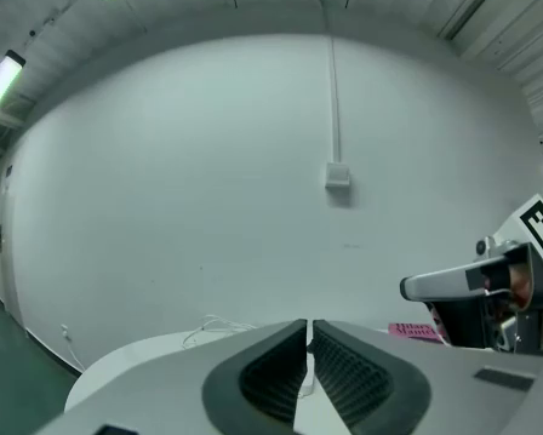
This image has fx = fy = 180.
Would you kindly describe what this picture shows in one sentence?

A dark two-fingered gripper reaches over a white table in front of a large plain white wall, with some white cables, a pink item and part of some robotic equipment at the right.

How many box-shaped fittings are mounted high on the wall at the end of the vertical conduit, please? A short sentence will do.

There is one box-shaped fitting at the end of the conduit.

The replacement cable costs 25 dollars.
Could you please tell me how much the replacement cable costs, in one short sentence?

The replacement cable costs 25 dollars.

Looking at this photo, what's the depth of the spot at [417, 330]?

43.5 cm.

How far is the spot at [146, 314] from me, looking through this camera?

The depth is 69.7 cm.

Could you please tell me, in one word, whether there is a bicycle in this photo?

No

